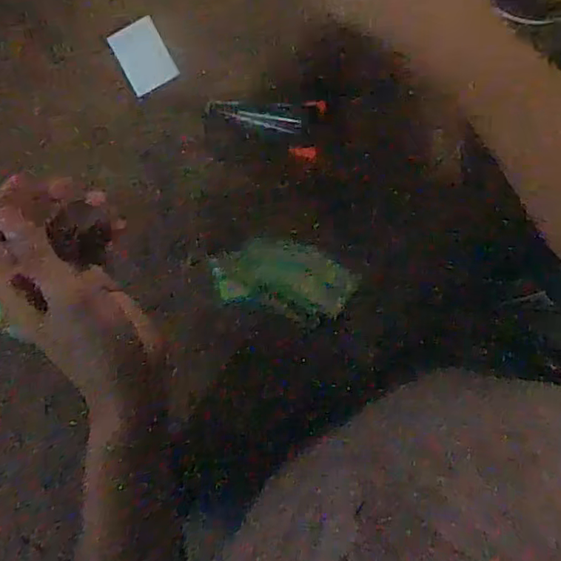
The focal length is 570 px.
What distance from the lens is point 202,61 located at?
445 millimetres

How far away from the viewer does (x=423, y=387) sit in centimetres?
42.8

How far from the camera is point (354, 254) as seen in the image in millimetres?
430

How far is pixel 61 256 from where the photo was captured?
0.351m

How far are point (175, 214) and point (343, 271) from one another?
134 millimetres

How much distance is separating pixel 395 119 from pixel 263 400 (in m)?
0.230

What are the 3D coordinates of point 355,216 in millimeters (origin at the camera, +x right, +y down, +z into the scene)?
(57, -48, 429)

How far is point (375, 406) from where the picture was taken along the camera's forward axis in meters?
0.436

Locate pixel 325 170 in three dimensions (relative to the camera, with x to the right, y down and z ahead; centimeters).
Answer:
(3.4, -8.3, 42.8)

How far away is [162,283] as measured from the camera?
0.414m

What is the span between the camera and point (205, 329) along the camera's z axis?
42.5cm

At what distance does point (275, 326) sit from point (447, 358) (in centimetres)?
13.1

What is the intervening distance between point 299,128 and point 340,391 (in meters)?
0.202

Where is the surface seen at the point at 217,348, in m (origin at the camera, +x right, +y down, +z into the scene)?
(-0.048, 0.051, 0.426)

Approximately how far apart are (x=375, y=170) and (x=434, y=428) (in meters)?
0.197

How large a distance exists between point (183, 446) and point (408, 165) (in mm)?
260

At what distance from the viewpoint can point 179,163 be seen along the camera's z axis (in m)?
0.434

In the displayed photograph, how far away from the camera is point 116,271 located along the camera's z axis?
15.47 inches
